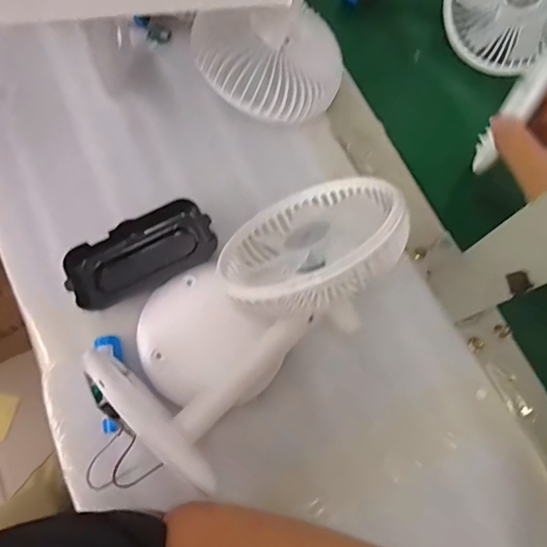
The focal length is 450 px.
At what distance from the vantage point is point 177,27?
409mm

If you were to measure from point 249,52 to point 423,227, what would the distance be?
19.8 cm

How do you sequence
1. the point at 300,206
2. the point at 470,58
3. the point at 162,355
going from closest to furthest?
the point at 162,355 → the point at 300,206 → the point at 470,58

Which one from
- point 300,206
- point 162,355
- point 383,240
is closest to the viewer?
point 383,240

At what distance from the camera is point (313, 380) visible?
341 mm

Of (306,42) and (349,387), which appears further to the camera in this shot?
(306,42)

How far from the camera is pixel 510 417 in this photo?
0.323m

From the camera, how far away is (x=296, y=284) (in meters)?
0.245

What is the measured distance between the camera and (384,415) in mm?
328

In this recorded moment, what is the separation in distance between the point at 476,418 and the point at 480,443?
0.017 m

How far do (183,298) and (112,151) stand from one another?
15.1 centimetres

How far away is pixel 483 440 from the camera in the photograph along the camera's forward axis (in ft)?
1.032

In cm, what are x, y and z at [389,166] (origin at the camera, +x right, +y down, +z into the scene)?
(10.2, -9.4, 39.2)

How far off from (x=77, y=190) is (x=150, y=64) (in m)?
0.133

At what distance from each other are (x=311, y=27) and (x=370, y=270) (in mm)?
245

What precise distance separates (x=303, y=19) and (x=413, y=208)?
18.5 centimetres

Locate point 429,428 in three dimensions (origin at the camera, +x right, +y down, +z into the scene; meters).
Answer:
(0.113, 0.112, 0.321)

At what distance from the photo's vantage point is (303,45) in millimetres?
371

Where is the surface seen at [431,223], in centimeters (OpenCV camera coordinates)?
(13.4, -4.2, 37.6)

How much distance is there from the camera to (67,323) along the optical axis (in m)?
0.351

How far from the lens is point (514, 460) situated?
0.307m

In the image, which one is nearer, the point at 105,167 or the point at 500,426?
the point at 500,426

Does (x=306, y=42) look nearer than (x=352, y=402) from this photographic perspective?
No
